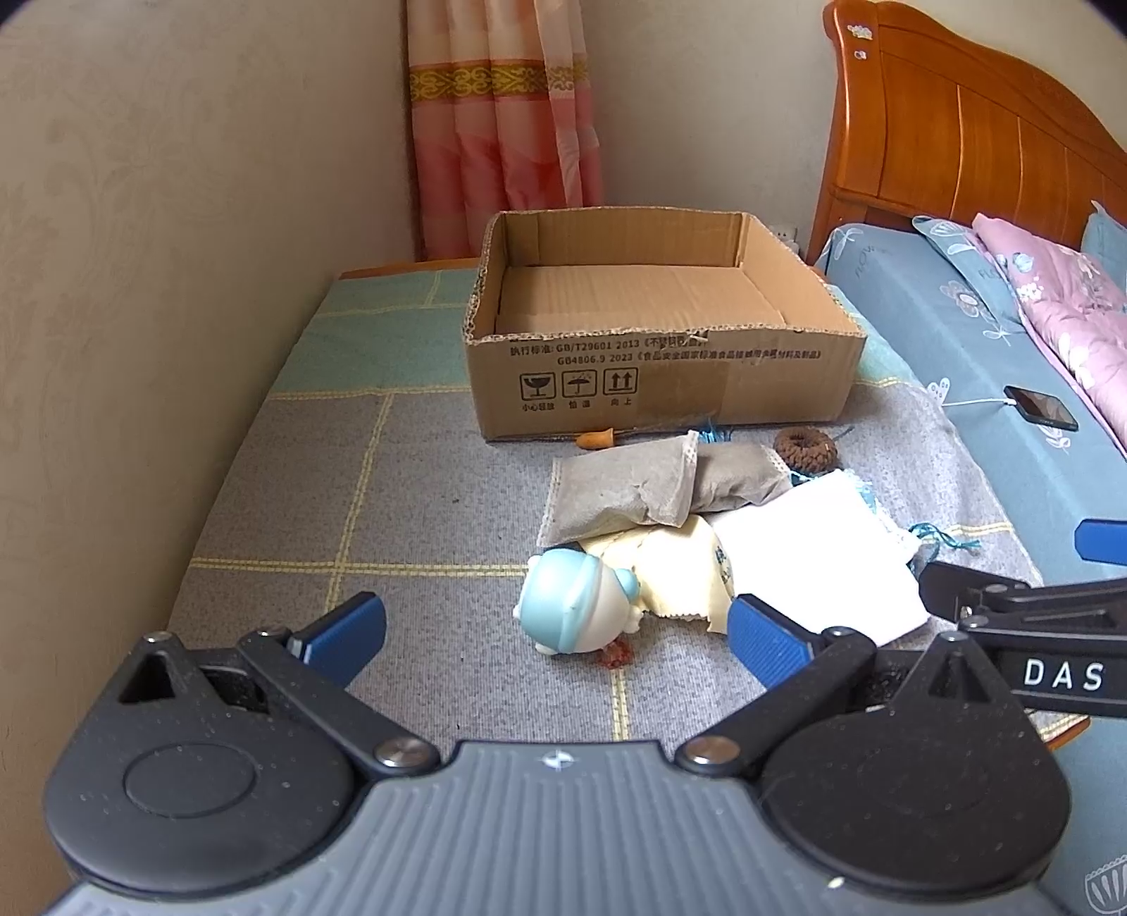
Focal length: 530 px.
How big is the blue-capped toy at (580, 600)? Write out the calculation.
True span ≈ 4.5 cm
Edge pixels: (563, 653), (596, 556)
Apparent span = sqrt((596 - 563)^2 + (653 - 556)^2) = 102 px
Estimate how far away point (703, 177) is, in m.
1.141
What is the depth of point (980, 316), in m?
0.736
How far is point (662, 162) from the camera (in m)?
1.115
